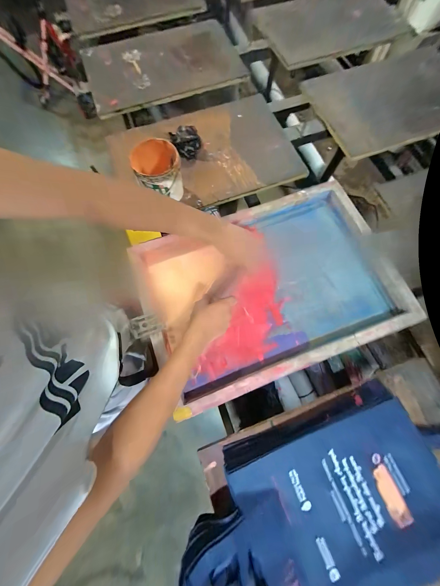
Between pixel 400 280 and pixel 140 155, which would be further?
pixel 140 155

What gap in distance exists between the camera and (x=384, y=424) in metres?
0.429

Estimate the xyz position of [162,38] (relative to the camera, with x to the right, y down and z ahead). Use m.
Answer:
(-0.243, -1.072, 0.843)

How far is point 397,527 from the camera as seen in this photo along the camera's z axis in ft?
1.296

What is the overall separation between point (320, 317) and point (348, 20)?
5.128ft

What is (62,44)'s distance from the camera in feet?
5.236

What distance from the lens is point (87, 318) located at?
342mm

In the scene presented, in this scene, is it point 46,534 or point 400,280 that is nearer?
point 46,534

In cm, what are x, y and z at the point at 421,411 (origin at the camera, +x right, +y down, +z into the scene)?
(49.1, 28.8, 48.8)

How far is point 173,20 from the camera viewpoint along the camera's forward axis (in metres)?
0.956

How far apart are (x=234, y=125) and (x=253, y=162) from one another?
167 millimetres

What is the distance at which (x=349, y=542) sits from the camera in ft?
1.319

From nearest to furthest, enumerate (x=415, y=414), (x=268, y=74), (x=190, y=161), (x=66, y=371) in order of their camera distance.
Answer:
(x=66, y=371), (x=415, y=414), (x=190, y=161), (x=268, y=74)

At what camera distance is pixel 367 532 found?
0.400 meters

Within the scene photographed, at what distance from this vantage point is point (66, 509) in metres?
0.202

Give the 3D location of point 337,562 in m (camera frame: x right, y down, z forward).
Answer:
(0.229, 0.525, 0.390)

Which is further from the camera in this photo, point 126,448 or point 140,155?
point 140,155

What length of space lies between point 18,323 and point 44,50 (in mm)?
2735

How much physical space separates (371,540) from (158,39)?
1.708 meters

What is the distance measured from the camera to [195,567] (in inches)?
13.53

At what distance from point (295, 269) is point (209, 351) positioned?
33.1 cm

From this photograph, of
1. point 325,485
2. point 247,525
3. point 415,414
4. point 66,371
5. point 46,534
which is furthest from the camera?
point 415,414

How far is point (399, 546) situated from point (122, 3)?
2212mm
